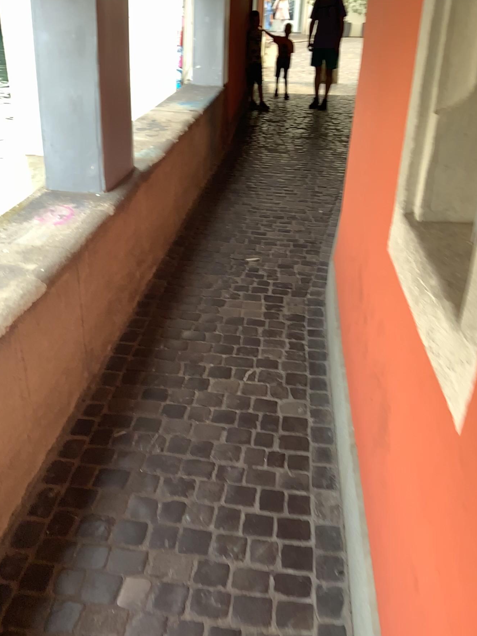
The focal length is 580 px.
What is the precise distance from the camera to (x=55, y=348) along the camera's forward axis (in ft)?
6.45

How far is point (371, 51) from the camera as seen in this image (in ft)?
6.85

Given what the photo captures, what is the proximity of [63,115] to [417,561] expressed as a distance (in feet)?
7.29

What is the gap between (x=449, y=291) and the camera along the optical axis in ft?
3.57

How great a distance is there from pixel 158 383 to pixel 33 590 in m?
0.98

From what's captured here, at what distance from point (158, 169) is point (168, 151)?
0.33m

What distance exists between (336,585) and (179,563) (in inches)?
17.5

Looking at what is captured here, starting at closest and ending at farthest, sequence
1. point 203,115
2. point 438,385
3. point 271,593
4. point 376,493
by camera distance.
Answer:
point 438,385 < point 376,493 < point 271,593 < point 203,115

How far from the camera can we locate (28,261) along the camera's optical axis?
6.43 feet

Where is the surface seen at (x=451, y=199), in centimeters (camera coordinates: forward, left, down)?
(137, -51, -28)

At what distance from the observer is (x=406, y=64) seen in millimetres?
1516

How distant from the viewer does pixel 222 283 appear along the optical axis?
127 inches

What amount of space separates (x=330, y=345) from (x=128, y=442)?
106 centimetres

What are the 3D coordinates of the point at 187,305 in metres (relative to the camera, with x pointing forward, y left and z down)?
(2.99, 0.26, -0.07)

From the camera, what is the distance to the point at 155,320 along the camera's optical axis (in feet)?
9.27

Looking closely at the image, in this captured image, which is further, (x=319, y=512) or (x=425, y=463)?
(x=319, y=512)

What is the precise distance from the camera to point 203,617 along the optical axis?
1.51 meters

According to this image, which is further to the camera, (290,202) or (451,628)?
(290,202)

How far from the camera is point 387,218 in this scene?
5.73 feet

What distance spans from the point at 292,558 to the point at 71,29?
6.96ft

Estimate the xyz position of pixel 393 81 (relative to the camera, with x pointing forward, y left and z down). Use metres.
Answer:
(1.71, -0.46, -0.70)

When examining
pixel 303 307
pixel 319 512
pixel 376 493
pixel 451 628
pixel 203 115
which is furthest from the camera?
pixel 203 115

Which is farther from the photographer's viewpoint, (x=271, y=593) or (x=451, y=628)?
(x=271, y=593)
